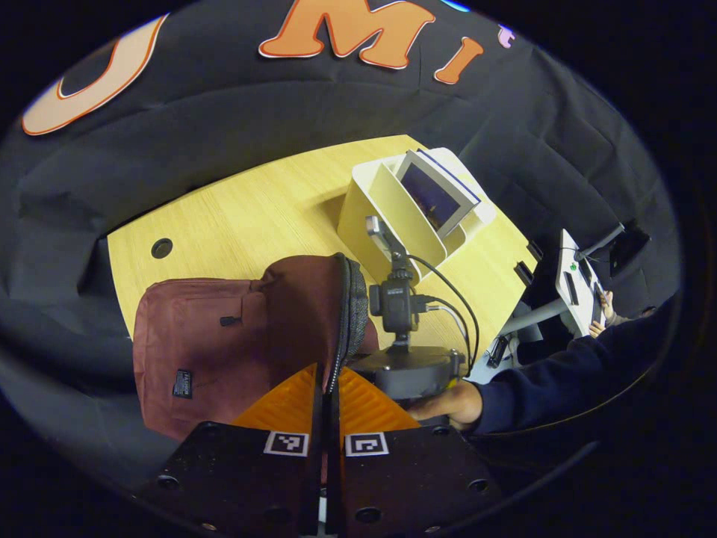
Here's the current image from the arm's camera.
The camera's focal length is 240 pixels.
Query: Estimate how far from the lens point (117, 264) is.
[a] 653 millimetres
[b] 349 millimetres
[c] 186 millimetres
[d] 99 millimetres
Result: [b] 349 millimetres
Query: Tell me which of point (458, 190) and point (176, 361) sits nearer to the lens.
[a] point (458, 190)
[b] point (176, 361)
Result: [b] point (176, 361)
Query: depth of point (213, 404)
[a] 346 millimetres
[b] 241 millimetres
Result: [b] 241 millimetres
